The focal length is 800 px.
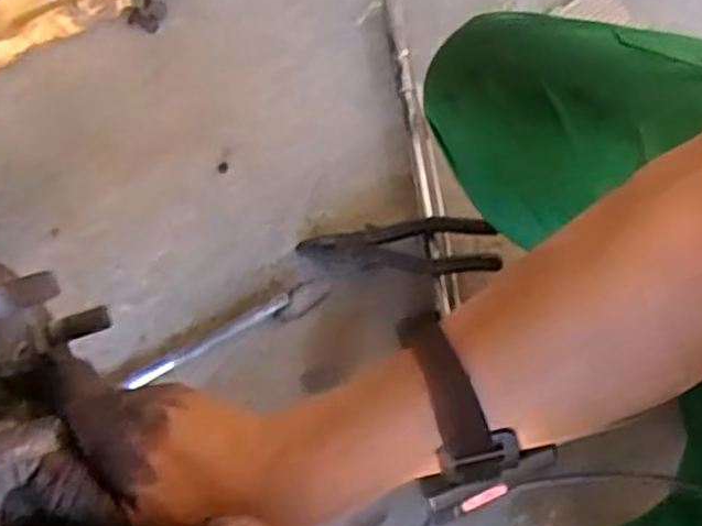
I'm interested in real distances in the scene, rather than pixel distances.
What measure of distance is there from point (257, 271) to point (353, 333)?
0.393ft

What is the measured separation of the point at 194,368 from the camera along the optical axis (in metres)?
0.743

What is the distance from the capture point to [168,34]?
911 mm

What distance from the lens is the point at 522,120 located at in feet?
1.665

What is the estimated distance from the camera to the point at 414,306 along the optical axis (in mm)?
739

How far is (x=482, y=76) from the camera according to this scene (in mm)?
511

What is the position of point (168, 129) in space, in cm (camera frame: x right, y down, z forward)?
(-19.1, -14.3, 86.2)

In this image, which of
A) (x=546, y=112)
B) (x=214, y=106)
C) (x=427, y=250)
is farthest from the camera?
(x=214, y=106)

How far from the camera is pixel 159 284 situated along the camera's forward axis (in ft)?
2.601

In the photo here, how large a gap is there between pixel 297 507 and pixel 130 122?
2.032 feet

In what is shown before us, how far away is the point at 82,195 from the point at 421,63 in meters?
0.382

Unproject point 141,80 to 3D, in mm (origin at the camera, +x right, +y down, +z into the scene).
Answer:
(-226, -200, 890)

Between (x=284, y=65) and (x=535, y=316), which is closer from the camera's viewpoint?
(x=535, y=316)

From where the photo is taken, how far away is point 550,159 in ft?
1.689

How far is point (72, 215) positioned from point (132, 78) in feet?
0.566

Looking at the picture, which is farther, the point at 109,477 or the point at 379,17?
the point at 379,17

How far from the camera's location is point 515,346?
33.0cm

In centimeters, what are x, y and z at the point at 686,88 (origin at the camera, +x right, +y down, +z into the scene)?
(21.0, -11.0, 48.4)

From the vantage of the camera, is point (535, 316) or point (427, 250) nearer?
point (535, 316)

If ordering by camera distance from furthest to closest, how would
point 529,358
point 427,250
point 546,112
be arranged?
point 427,250, point 546,112, point 529,358

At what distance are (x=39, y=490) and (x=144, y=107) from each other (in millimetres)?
598

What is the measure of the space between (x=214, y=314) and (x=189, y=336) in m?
0.031

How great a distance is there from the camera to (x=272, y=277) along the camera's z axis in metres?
0.778
